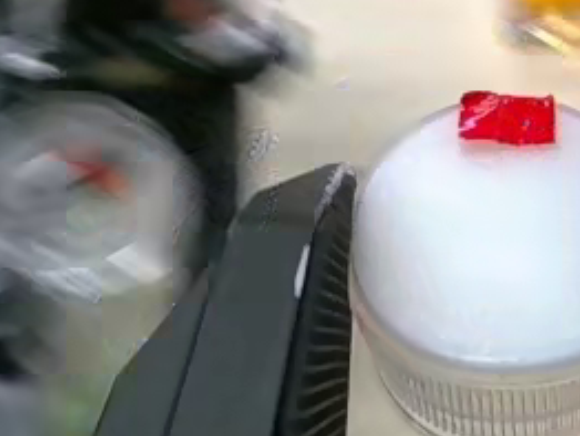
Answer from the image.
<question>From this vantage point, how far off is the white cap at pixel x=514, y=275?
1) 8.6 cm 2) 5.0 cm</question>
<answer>1) 8.6 cm</answer>
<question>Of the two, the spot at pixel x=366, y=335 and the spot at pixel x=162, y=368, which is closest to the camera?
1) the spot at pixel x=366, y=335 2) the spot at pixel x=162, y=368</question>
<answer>2) the spot at pixel x=162, y=368</answer>
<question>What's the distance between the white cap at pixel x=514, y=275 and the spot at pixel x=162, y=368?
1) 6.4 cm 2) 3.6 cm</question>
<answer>2) 3.6 cm</answer>
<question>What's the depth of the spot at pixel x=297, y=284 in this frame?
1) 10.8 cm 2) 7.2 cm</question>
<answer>2) 7.2 cm</answer>
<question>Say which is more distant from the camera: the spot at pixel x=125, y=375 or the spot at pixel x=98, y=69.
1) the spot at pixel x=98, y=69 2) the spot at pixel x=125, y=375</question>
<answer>1) the spot at pixel x=98, y=69</answer>
